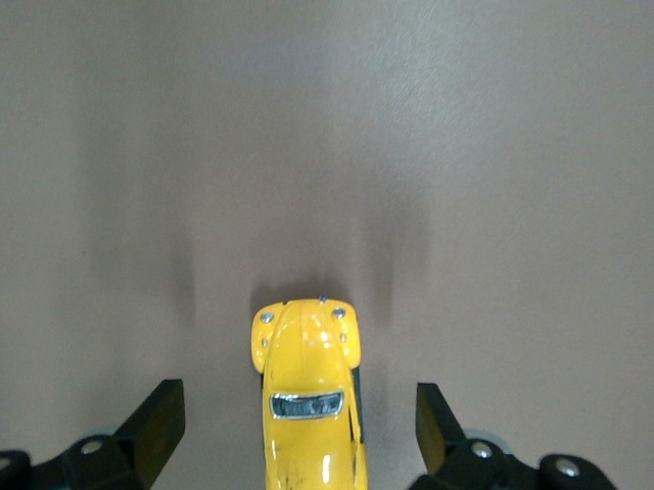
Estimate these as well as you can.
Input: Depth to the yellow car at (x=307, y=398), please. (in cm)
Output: The depth is 15.1cm.
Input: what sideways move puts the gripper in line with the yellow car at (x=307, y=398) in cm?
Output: It comes to 0.2cm right.
